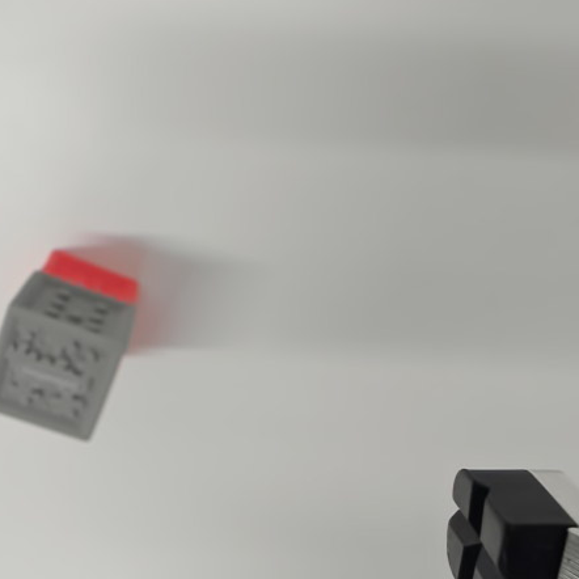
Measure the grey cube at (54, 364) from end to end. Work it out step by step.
True span ≈ 7.3 cm
Endpoints: (35, 423), (81, 287)
Span in pixels = sqrt((81 - 35)^2 + (423 - 287)^2) = 144 px
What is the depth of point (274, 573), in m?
0.473
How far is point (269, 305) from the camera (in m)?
0.405
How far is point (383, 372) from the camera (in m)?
0.421
